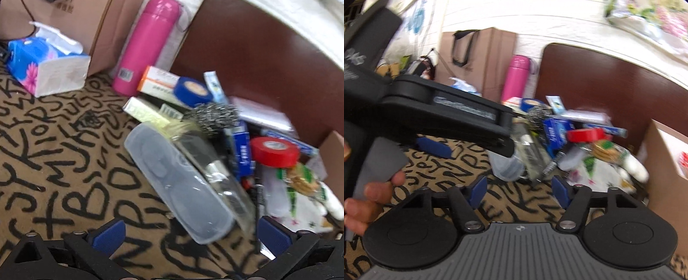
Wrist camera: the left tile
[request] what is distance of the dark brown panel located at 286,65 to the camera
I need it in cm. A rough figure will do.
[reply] Maybe 35 cm.
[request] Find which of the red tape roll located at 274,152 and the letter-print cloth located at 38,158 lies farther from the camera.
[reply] The more distant is the red tape roll.
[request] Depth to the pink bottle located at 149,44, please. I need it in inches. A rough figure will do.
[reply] I'd estimate 14 in.
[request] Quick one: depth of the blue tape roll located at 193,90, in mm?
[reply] I'd estimate 293 mm.
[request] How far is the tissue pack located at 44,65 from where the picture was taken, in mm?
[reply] 251 mm or so.
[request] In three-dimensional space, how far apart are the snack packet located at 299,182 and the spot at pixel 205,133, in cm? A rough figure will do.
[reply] About 14 cm apart.
